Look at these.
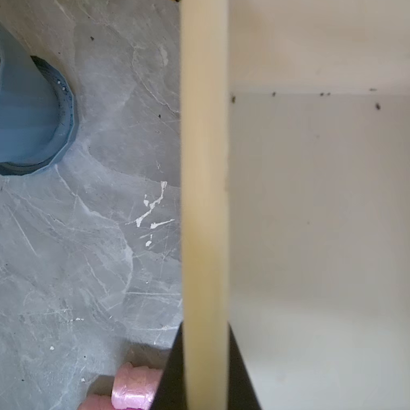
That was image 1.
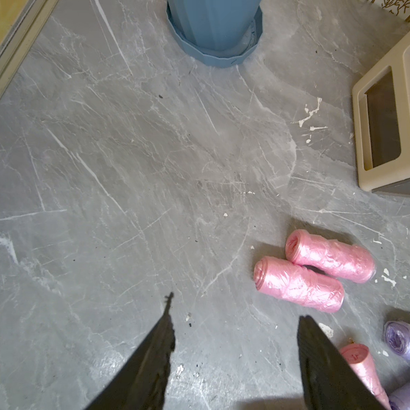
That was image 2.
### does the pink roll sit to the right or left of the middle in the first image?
left

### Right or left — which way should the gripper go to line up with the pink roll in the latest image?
right

